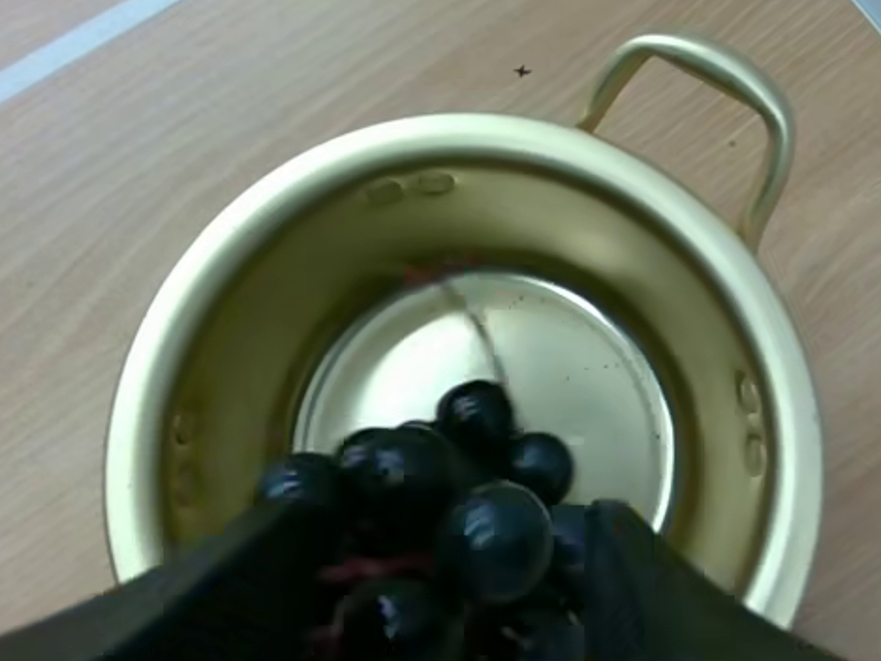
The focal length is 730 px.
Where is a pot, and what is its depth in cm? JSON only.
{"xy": [312, 316], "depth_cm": 22.1}
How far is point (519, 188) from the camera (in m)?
0.198
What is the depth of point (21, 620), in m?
0.229
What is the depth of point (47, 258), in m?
0.254
